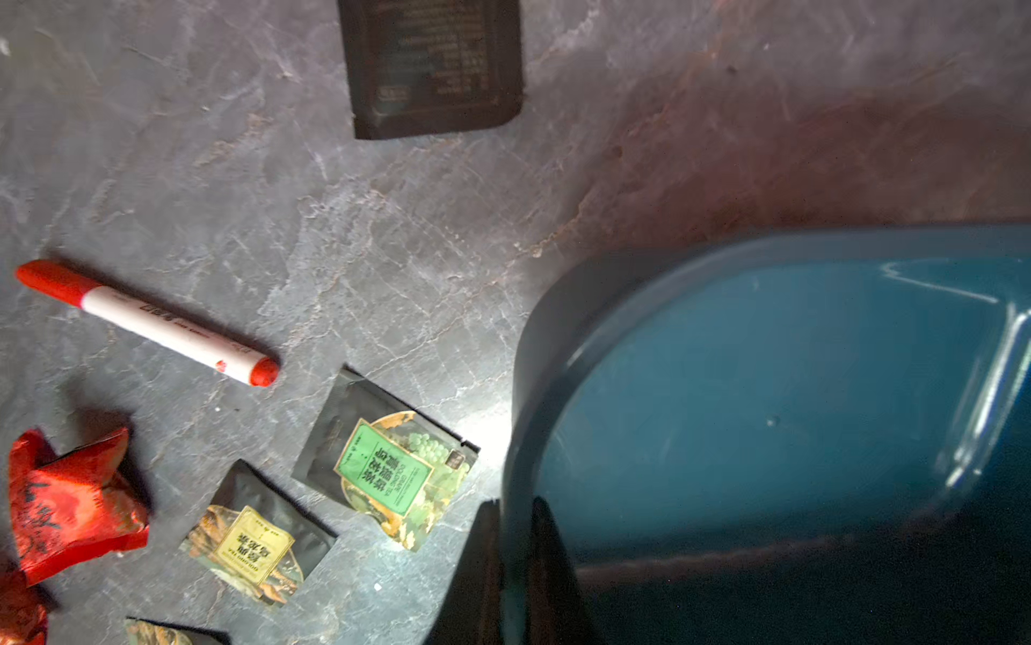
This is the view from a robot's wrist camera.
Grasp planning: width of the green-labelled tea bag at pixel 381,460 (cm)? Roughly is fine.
about 9cm

